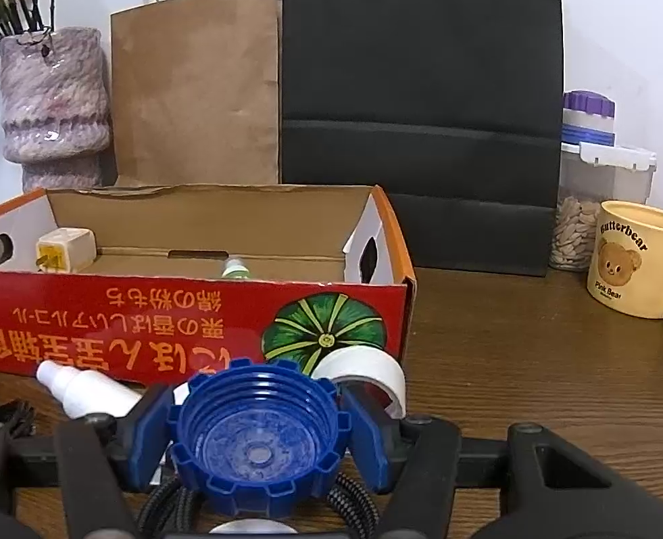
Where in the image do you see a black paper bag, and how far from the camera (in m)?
[420, 93], 0.416 m

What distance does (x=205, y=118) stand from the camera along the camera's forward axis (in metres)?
0.486

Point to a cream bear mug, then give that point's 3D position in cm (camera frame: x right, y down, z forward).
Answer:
(643,259), at (25.5, -0.9, 35.0)

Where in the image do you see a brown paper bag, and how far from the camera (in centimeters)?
(197,86), 48.1 centimeters

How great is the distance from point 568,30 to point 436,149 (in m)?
0.245

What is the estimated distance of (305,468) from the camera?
0.119 meters

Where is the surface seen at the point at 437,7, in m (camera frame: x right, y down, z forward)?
(0.099, -0.225, 0.389)

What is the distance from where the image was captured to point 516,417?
249mm

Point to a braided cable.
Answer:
[356,509]

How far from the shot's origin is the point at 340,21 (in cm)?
40.6

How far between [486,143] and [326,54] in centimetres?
16.0

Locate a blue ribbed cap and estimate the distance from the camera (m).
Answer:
(258, 448), 0.125 m

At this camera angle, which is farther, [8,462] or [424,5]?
[424,5]

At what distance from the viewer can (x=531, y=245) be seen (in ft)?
1.436

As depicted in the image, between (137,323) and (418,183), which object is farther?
(418,183)

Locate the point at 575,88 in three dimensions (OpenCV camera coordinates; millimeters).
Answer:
(282, -201, 496)

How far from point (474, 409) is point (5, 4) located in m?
0.592

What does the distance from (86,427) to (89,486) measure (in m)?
0.025

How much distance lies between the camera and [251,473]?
118 millimetres

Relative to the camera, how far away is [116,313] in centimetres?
23.4

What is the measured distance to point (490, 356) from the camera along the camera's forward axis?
1.014 ft

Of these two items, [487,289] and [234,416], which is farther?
[487,289]
